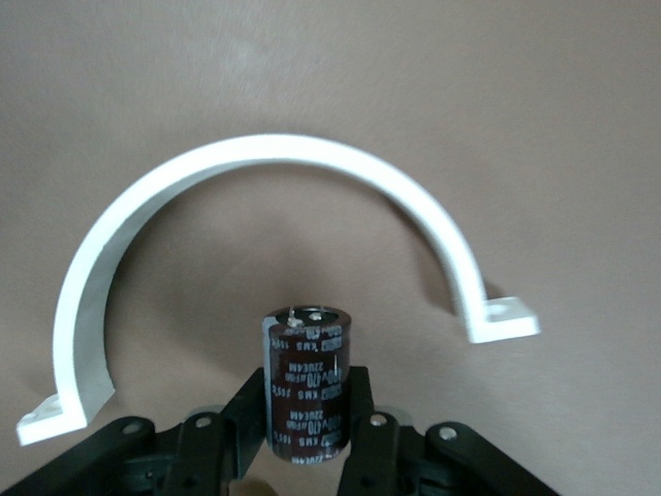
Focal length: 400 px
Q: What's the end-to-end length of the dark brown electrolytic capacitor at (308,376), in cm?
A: 5 cm
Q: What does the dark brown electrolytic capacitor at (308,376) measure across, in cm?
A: 3 cm
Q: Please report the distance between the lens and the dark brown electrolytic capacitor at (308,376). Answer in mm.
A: 126 mm
